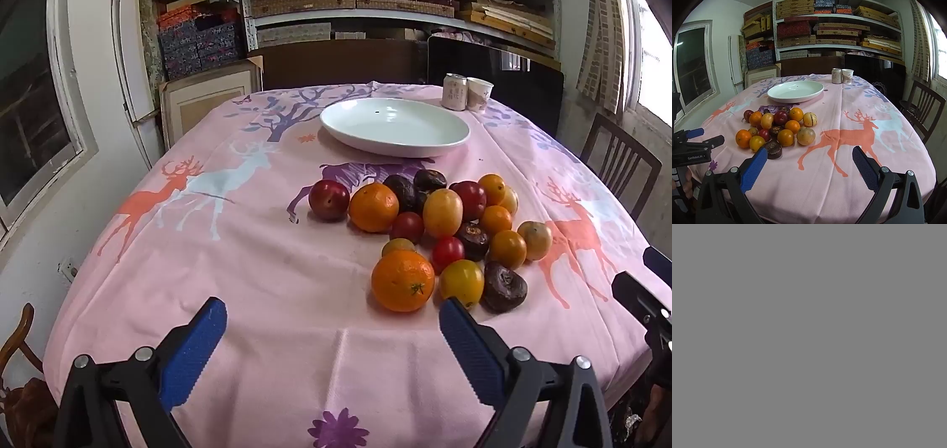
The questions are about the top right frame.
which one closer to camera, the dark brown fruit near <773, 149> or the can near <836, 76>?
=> the dark brown fruit
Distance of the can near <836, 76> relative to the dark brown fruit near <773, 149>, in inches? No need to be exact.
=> I'd say 21 in.
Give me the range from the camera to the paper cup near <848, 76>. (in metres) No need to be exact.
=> Close to 0.55 m.
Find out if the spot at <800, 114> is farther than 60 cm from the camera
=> No.
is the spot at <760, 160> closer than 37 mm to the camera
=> No.
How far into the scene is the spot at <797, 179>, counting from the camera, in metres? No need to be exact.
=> 0.15 m.
